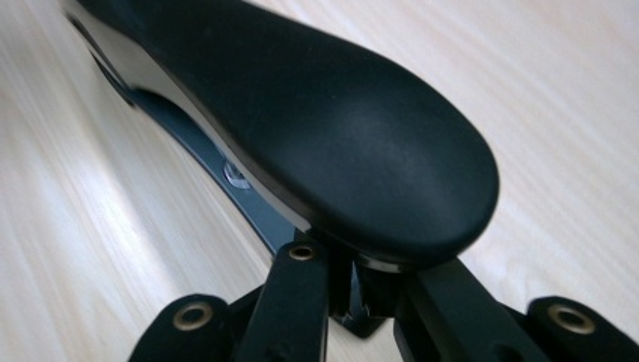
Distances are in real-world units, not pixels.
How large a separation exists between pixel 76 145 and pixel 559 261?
11.40 inches

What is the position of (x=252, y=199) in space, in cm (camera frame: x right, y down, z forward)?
(-3.5, 1.0, 17.6)

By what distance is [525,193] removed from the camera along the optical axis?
0.642 feet

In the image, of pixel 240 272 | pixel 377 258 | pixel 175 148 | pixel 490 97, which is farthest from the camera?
pixel 490 97

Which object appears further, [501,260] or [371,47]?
[371,47]

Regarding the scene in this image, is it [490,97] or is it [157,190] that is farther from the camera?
[490,97]

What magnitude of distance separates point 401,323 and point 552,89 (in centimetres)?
22.3

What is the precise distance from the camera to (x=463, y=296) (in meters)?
0.06

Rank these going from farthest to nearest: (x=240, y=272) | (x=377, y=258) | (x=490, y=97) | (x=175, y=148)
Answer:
(x=490, y=97) > (x=175, y=148) > (x=240, y=272) > (x=377, y=258)

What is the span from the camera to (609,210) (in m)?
0.19

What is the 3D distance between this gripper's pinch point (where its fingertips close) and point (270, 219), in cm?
7.2

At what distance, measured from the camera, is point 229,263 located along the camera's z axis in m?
0.18

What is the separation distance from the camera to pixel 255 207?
0.17 m

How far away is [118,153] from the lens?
194 mm

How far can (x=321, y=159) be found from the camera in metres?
0.07

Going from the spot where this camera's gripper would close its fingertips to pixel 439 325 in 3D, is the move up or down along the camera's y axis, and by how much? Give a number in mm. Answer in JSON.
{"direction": "down", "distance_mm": 17}

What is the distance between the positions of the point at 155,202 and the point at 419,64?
190 mm

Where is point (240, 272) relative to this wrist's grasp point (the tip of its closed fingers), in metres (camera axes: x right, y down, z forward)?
(-0.051, 0.040, 0.062)

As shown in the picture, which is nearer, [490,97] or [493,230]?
[493,230]

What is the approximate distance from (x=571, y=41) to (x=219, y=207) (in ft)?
0.89

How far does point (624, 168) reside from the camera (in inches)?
8.02

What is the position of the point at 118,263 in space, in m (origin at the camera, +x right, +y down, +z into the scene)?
(-0.107, 0.043, 0.173)

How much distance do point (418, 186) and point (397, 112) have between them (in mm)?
19

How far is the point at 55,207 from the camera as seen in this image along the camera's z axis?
7.17 inches

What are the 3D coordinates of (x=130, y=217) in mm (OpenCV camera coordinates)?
(-105, 20, 182)

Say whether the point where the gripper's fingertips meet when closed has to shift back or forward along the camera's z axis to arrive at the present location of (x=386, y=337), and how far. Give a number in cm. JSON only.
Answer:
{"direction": "forward", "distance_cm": 5.4}
